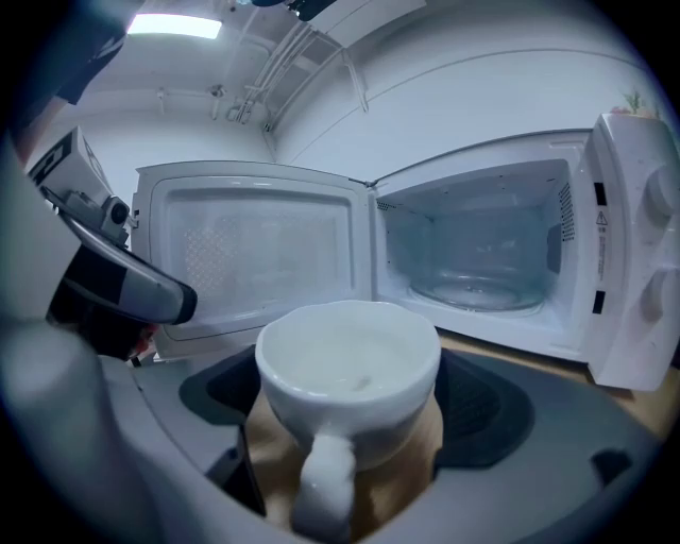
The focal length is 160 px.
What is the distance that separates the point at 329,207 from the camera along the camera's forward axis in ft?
0.816

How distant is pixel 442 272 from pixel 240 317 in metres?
0.492

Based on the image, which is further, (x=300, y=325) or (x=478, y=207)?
(x=478, y=207)

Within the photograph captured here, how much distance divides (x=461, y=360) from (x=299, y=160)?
2.275 m

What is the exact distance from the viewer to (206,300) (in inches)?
6.34

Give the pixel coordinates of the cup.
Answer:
(347, 357)

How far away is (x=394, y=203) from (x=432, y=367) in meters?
0.301

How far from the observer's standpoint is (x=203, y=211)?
5.93 inches

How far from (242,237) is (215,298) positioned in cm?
8.5

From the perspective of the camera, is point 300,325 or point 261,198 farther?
point 261,198

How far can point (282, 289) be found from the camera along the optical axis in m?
0.219

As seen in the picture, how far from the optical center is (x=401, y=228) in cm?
35.6

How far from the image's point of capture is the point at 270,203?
0.198 metres

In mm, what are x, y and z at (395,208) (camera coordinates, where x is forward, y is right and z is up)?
(318, 110, 131)

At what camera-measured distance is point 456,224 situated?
38.6cm

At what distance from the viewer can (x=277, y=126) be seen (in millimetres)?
2004

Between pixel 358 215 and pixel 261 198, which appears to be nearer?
pixel 261 198

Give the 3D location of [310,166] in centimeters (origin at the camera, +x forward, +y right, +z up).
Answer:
(157.1, -36.4, 115.6)
